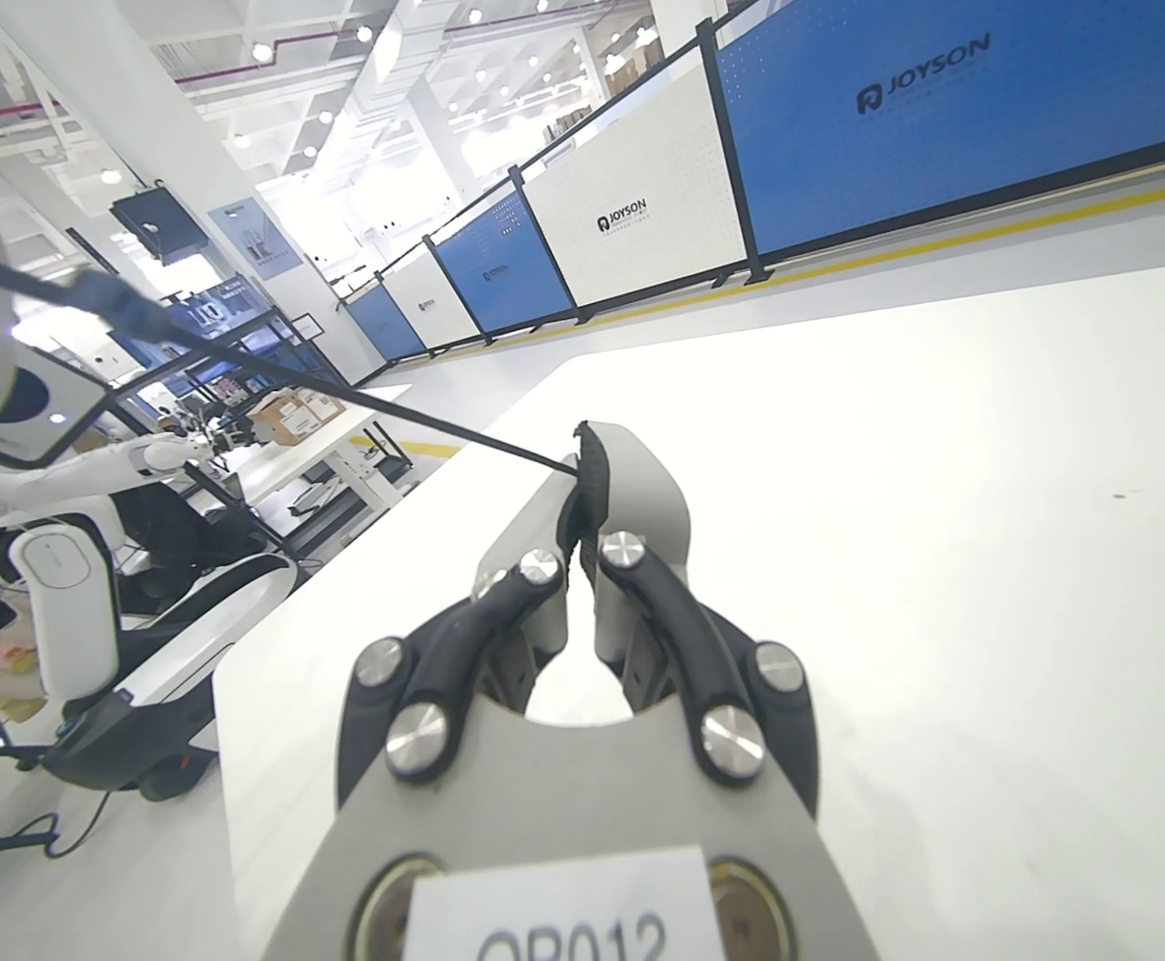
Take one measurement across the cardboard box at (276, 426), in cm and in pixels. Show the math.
True size ≈ 20.0 cm
Endpoints: (261, 441), (303, 402)
Size in the image = √((303 - 261)² + (441 - 402)²) = 57 px
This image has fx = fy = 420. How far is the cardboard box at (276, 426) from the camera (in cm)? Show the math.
Distance from the camera = focal length × true size / size in the image = 420 × 20.0 / 57 = 147.4 cm
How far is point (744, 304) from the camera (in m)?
2.16
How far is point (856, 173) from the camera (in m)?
1.80
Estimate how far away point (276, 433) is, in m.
1.44
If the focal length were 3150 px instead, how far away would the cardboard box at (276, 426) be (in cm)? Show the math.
Distance from the camera = focal length × true size / size in the image = 3150 × 20.0 / 57 = 1105.3 cm
